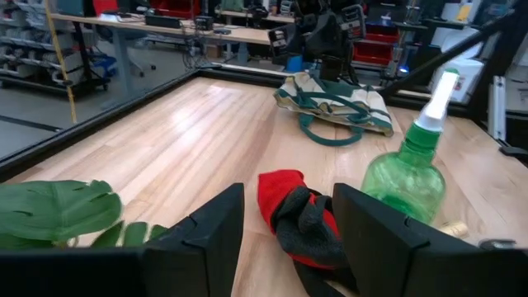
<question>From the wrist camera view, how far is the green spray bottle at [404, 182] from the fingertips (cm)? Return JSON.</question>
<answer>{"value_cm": 22.2}</answer>
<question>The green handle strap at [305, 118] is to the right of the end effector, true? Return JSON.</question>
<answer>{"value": true}</answer>
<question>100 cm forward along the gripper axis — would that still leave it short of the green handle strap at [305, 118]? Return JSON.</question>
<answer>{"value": false}</answer>
